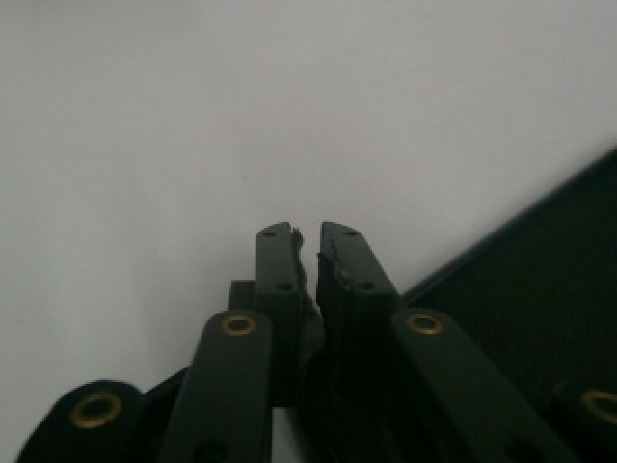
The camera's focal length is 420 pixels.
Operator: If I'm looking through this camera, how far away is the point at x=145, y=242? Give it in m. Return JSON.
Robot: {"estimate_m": 0.113}
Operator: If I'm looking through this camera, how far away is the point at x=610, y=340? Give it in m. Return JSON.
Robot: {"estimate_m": 0.109}
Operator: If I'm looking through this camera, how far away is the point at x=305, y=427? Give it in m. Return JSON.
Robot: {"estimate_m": 0.087}
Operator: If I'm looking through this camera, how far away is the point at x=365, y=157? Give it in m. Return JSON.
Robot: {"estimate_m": 0.138}
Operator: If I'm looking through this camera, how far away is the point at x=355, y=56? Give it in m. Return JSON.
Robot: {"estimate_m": 0.158}
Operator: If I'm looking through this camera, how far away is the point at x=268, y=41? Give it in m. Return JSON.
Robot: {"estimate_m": 0.154}
